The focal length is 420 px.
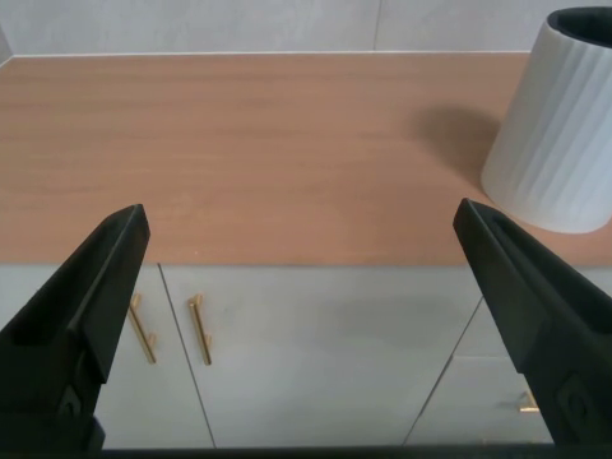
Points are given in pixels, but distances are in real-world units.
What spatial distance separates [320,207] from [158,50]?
21.38 inches

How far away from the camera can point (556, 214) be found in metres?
0.428

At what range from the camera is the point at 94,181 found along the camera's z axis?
0.480 m

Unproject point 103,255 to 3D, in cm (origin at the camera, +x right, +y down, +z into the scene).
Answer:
(-4.9, 0.6, 9.7)

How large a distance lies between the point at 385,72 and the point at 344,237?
430mm

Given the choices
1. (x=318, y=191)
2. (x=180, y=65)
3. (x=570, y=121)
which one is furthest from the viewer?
(x=180, y=65)

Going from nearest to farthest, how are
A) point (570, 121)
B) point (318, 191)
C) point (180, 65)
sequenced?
point (570, 121)
point (318, 191)
point (180, 65)

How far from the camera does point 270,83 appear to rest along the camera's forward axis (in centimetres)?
68.8

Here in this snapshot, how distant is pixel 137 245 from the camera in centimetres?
11.8

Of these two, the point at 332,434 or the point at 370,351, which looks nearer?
the point at 370,351

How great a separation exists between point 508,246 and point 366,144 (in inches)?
18.04

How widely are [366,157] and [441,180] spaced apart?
0.094 m

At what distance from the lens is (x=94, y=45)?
0.762 metres

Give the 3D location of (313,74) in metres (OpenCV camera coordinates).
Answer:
(0.010, -0.266, 0.718)

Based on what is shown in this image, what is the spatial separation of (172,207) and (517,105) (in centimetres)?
36.8

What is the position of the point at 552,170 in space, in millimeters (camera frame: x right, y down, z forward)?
(230, -56, 406)

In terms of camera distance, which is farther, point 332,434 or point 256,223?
point 332,434

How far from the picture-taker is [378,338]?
539 millimetres

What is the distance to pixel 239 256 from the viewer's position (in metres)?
0.402

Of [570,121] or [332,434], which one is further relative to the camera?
[332,434]

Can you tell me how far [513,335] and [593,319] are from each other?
0.018 meters

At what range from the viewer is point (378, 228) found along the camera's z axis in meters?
0.434

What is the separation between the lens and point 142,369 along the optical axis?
0.573 m
